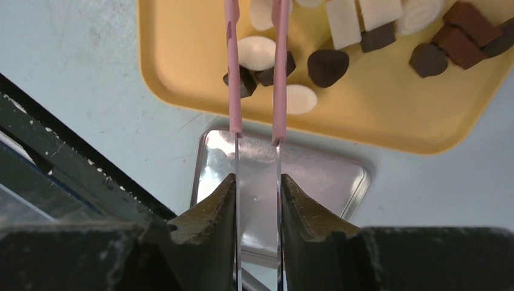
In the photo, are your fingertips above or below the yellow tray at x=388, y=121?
The fingertips appear below the yellow tray at x=388, y=121 in the photo.
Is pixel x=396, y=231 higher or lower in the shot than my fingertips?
In the shot, pixel x=396, y=231 appears lower than the fingertips.
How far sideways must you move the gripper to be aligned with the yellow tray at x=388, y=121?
It's 125 mm to the right.
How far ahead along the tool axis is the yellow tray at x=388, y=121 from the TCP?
Approximately 96 mm.
